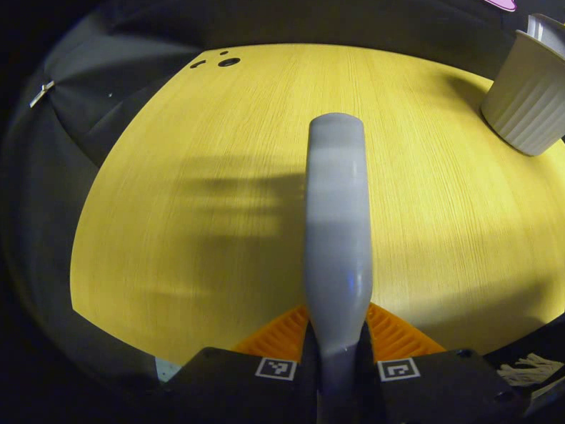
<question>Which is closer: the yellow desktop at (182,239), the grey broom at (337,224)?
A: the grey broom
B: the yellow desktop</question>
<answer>A</answer>
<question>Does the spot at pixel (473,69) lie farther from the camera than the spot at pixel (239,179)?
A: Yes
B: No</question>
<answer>A</answer>
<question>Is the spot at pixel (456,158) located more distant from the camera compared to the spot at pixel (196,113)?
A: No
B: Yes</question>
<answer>A</answer>
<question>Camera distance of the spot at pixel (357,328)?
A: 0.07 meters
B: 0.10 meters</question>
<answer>B</answer>
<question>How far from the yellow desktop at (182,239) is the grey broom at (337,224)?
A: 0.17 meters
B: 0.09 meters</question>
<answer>A</answer>
